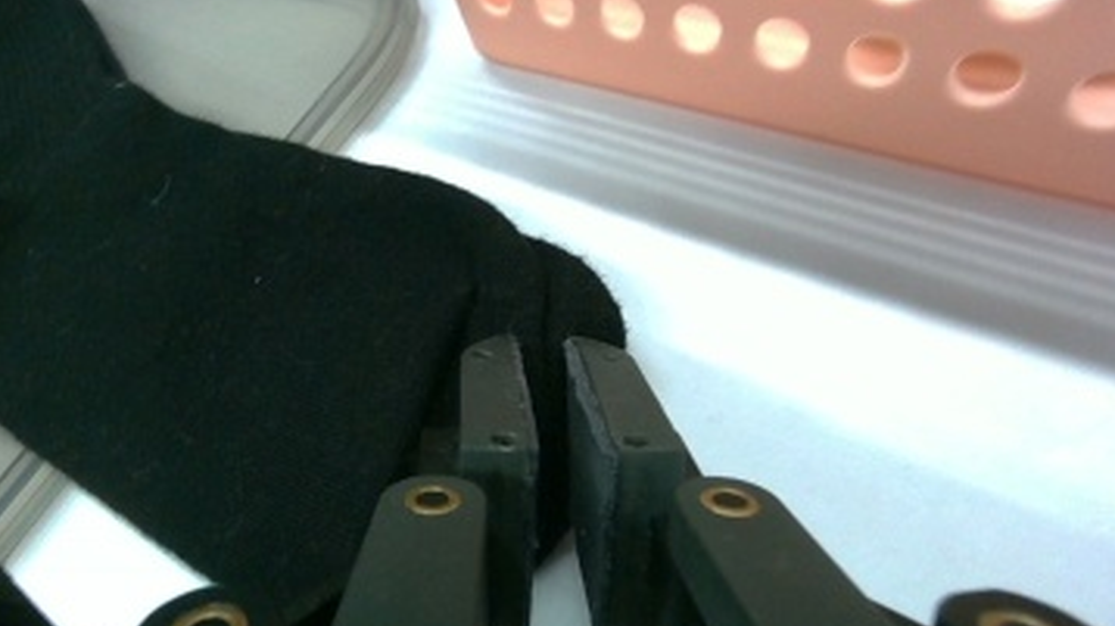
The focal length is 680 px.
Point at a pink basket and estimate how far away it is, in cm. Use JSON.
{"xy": [970, 76], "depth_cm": 9.9}
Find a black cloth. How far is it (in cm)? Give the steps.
Location: (197, 294)
Edges: (106, 499), (294, 147)
Span in the image = √((294 - 106)² + (499 - 147)²) = 399 px
Physical span ≈ 8.2 cm
Distance = focal length × physical span / span in the image = 680 × 8.2 / 399 = 14.0 cm
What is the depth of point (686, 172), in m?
0.13
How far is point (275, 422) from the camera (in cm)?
10.8
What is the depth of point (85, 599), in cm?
12.3
